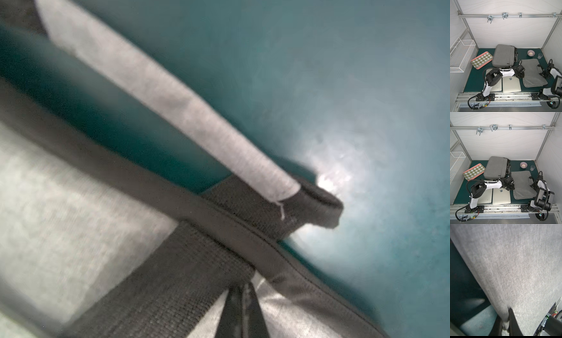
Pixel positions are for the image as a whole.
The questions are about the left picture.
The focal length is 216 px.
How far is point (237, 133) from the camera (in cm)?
9.1
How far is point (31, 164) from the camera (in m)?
0.077
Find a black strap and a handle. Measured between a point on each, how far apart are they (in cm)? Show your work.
Black strap: pixel (173, 286), depth ≈ 9.0 cm
Handle: pixel (189, 118), depth ≈ 9.0 cm
Difference across the image ≈ 6.5 cm
Depth difference = 9.0 − 9.0 = 0.0 cm
Straight-line distance = √(difference across the image² + depth difference²) = √(6.5² + 0.0²) = 6.5 cm
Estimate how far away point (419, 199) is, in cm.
9.8
